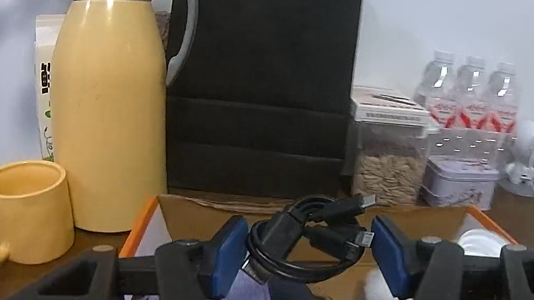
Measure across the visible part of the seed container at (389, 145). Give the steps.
Actual span ≈ 10.7 cm
Edges: (354, 145), (429, 147)
Span in pixels = √((429 − 354)² + (147 − 145)²) = 75 px
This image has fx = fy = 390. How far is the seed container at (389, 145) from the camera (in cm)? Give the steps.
Distance = focal length × actual span / span in pixels = 390 × 10.7 / 75 = 55.6 cm
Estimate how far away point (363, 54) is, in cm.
62.4
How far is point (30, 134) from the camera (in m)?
0.605
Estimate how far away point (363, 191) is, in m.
0.545
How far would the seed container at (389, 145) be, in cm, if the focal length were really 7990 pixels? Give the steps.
Distance = focal length × actual span / span in pixels = 7990 × 10.7 / 75 = 1139.9 cm
